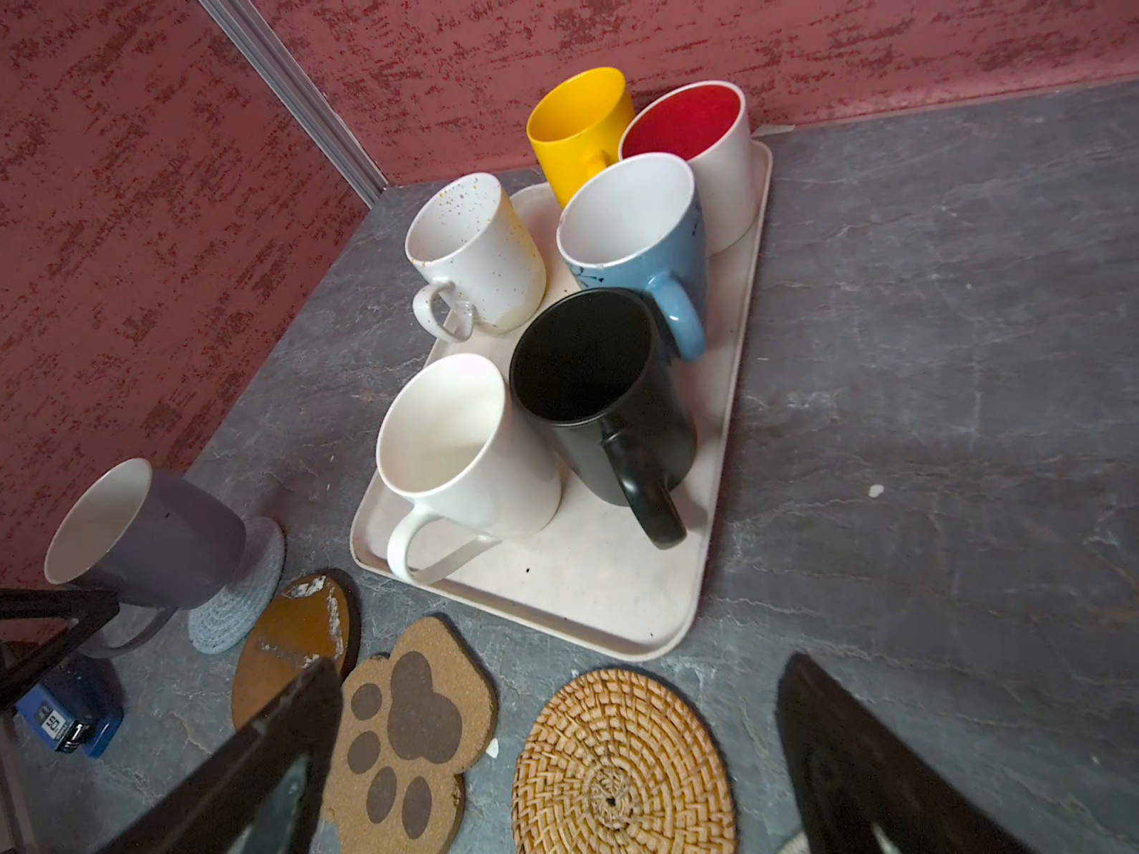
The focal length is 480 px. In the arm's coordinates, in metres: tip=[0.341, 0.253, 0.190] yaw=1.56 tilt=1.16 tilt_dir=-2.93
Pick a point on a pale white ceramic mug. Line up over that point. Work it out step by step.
Pale white ceramic mug: at (500, 268)
Going straight down, the gripper lands at: (717, 746)
Gap right in the image ≈ -0.087 m
Gap up in the image ≈ 0.288 m
Image right, in the arm's axes = (cos(yaw), sin(yaw)) = (cos(1.56), sin(1.56)) = (0.011, 1.000)
Image up, in the arm's axes = (-sin(yaw), cos(yaw)) = (-1.000, 0.011)
Move = gap right × image right + gap up × image up = -0.087 × (0.011, 1.000) + 0.288 × (-1.000, 0.011) = (-0.289, -0.084) m
Target = tip + move = (0.341, 0.253) + (-0.289, -0.084) = (0.052, 0.169) m
Length of the move = √((-0.289)² + (-0.084)²) = 0.301 m
Already lined up (within 0.02 m)? 0.301 ≥ 0.02, so no
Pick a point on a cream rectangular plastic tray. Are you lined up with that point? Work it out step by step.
Cream rectangular plastic tray: at (581, 582)
Going straight down, the gripper lands at: (717, 746)
Gap right in the image ≈ -0.062 m
Gap up in the image ≈ 0.079 m
Image right, in the arm's axes = (cos(yaw), sin(yaw)) = (cos(1.56), sin(1.56)) = (0.011, 1.000)
Image up, in the arm's axes = (-sin(yaw), cos(yaw)) = (-1.000, 0.011)
Move = gap right × image right + gap up × image up = -0.062 × (0.011, 1.000) + 0.079 × (-1.000, 0.011) = (-0.080, -0.061) m
Target = tip + move = (0.341, 0.253) + (-0.080, -0.061) = (0.261, 0.192) m
Length of the move = √((-0.080)² + (-0.061)²) = 0.101 m
Lined up (within 0.02 m)? 0.101 ≥ 0.02, so no
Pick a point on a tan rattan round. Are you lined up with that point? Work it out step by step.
Tan rattan round: at (619, 784)
Going straight down, the gripper lands at: (717, 746)
Gap right in the image ≈ -0.048 m
Gap up in the image ≈ -0.013 m
Image right, in the arm's axes = (cos(yaw), sin(yaw)) = (cos(1.56), sin(1.56)) = (0.011, 1.000)
Image up, in the arm's axes = (-sin(yaw), cos(yaw)) = (-1.000, 0.011)
Move = gap right × image right + gap up × image up = -0.048 × (0.011, 1.000) + (-0.013) × (-1.000, 0.011) = (0.012, -0.048) m
Target = tip + move = (0.341, 0.253) + (0.012, -0.048) = (0.353, 0.205) m
Length of the move = √(0.012² + (-0.048)²) = 0.049 m
Lined up (within 0.02 m)? 0.049 ≥ 0.02, so no
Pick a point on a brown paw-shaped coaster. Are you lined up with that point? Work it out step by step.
Brown paw-shaped coaster: at (420, 707)
Going straight down, the gripper lands at: (717, 746)
Gap right in the image ≈ -0.170 m
Gap up in the image ≈ 0.025 m
Image right, in the arm's axes = (cos(yaw), sin(yaw)) = (cos(1.56), sin(1.56)) = (0.011, 1.000)
Image up, in the arm's axes = (-sin(yaw), cos(yaw)) = (-1.000, 0.011)
Move = gap right × image right + gap up × image up = -0.170 × (0.011, 1.000) + 0.025 × (-1.000, 0.011) = (-0.027, -0.170) m
Target = tip + move = (0.341, 0.253) + (-0.027, -0.170) = (0.314, 0.083) m
Length of the move = √((-0.027)² + (-0.170)²) = 0.172 m
Lined up (within 0.02 m)? 0.172 ≥ 0.02, so no
